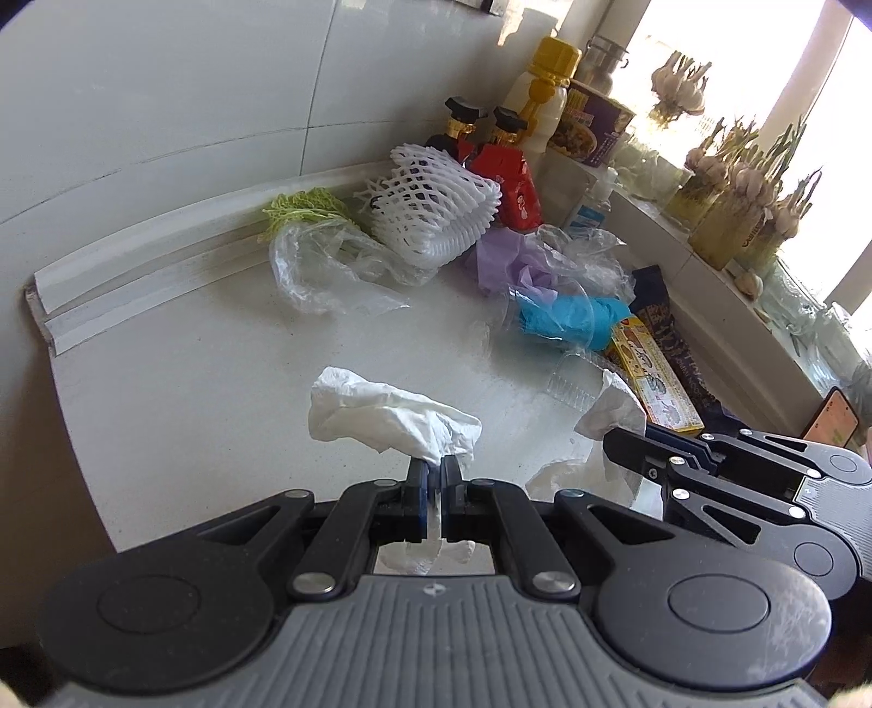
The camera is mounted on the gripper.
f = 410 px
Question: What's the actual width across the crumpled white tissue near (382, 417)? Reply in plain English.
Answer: About 0.02 m across.

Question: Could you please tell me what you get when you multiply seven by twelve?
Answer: Eighty-four

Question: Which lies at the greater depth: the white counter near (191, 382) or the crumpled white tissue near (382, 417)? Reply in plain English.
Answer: It would be the white counter.

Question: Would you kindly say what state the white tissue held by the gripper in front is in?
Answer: Crumpled and hanging down

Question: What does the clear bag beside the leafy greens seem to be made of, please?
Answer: It seems to be made of thin, see-through plastic.

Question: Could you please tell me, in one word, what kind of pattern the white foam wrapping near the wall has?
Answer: Mesh

